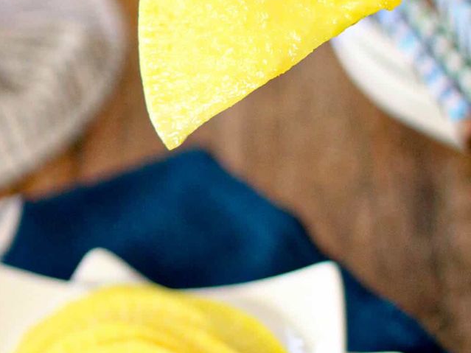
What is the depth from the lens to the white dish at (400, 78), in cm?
64.0
